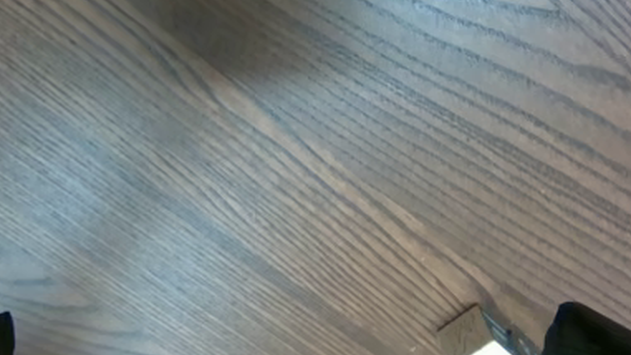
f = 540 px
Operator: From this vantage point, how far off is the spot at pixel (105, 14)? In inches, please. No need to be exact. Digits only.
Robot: 9
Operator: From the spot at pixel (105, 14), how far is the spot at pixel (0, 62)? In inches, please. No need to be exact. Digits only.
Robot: 2
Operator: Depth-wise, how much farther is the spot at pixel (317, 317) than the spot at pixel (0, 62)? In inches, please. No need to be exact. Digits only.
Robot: 3
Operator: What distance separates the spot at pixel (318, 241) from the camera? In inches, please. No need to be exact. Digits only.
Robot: 12
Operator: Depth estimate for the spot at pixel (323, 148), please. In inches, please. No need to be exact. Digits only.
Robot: 11
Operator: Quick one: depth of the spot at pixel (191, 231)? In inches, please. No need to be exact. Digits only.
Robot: 12
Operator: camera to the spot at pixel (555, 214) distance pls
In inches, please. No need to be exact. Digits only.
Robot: 12
